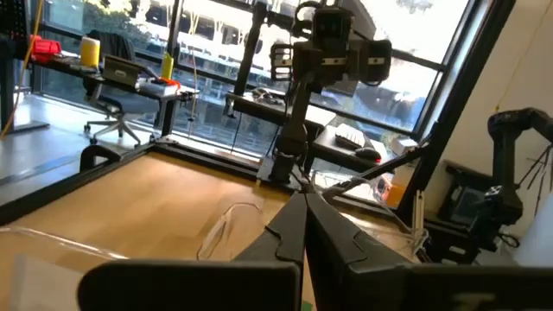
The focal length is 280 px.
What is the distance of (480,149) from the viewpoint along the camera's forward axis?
9.847 ft

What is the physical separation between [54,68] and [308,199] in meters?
2.54

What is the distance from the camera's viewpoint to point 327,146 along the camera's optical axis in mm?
1180

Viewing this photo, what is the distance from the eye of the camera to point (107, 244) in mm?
412

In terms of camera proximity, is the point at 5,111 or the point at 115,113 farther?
the point at 115,113

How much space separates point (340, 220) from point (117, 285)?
58mm

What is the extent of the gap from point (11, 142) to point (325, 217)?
3305 millimetres

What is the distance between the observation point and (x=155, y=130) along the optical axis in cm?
341.0

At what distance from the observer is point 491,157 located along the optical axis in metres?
2.97

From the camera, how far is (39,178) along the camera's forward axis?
2.04 metres

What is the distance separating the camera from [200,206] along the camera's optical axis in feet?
1.94

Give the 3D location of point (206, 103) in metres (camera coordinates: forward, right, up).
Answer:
(3.548, -0.919, 0.699)

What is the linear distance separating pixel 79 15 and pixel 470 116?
15.368 feet

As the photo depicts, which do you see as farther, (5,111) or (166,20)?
(166,20)

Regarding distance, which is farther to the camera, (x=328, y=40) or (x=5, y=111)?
(x=5, y=111)

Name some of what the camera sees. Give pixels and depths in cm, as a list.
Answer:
- point (301, 207): 8.9 cm

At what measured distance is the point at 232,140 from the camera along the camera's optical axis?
3.63 metres

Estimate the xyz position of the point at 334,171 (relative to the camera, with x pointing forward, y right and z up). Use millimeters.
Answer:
(1203, 239, -57)
